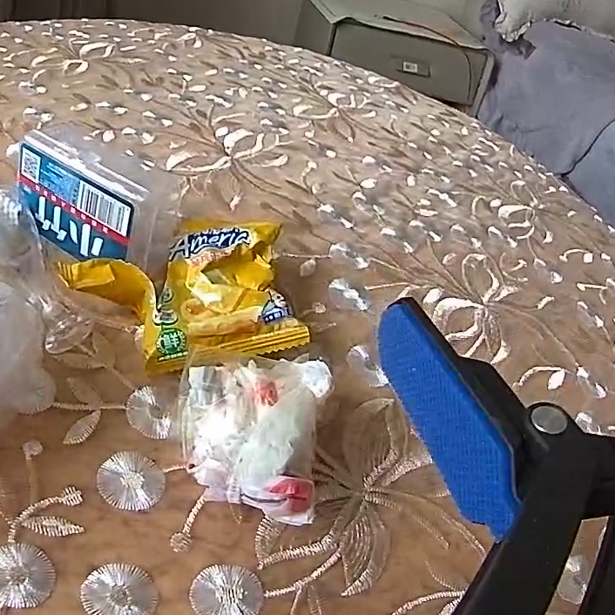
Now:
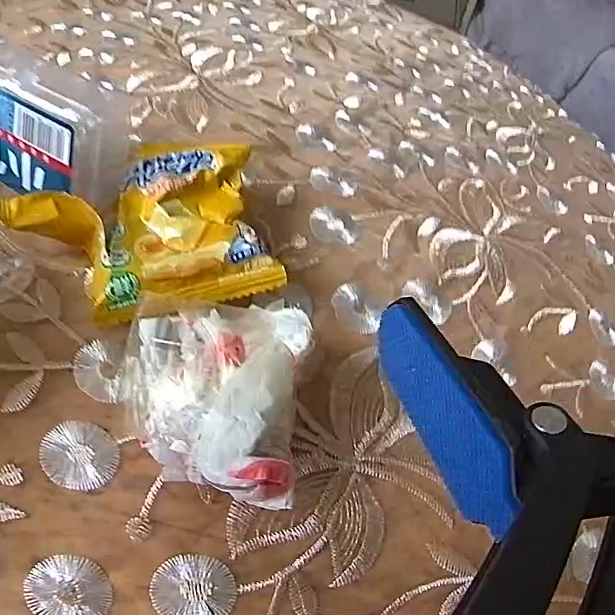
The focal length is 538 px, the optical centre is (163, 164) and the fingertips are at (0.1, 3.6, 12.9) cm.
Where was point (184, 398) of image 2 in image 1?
[228, 429]
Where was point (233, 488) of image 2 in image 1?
[267, 501]
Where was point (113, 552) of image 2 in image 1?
[159, 562]
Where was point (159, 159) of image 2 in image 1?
[203, 235]
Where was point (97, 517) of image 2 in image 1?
[146, 532]
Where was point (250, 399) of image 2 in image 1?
[282, 430]
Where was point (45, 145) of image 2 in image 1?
[106, 218]
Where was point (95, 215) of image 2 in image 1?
[147, 280]
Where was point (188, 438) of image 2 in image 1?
[230, 461]
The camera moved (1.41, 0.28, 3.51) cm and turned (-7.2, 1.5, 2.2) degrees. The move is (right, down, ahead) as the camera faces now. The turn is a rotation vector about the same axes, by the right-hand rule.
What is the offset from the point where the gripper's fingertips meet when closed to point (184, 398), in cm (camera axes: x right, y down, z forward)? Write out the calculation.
Match in image 1: (228, 429)
Lens distortion: too large to triangulate
Depth by eye ~ 13.6 cm
Right of the camera ~ 0.6 cm
Down from the camera ~ 6.4 cm
From the fingertips = (right, down, depth) - fingertips = (0.6, 6.4, 13.6) - (0.1, 3.6, 12.9) = (0.5, 2.8, 0.7) cm
Would closing now pinch that exact spot? no
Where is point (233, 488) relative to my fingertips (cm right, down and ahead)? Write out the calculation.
Match in image 1: (267, 501)
Lens distortion: too large to triangulate
Depth by eye ~ 11.6 cm
Right of the camera ~ 1.8 cm
Down from the camera ~ 8.1 cm
From the fingertips = (right, down, depth) - fingertips = (1.8, 8.1, 11.6) - (0.1, 3.6, 12.9) = (1.7, 4.5, -1.3) cm
Would closing now pinch that exact spot? no
